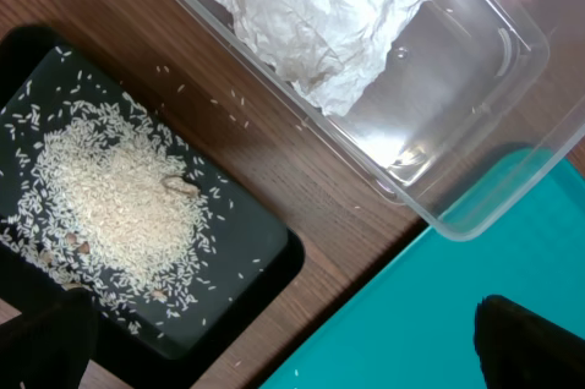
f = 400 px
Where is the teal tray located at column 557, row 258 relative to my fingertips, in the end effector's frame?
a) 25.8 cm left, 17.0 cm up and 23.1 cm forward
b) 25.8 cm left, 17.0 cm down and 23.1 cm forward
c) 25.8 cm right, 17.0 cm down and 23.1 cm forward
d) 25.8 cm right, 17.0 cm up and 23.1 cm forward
c)
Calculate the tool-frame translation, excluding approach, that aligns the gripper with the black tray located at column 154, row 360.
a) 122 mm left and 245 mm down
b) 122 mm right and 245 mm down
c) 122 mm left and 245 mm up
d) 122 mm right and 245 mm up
a)
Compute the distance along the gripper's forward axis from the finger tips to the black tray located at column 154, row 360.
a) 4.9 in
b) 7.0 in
b)
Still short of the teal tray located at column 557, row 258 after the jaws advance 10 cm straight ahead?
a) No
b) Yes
b)
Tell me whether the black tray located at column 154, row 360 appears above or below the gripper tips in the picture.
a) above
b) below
b)
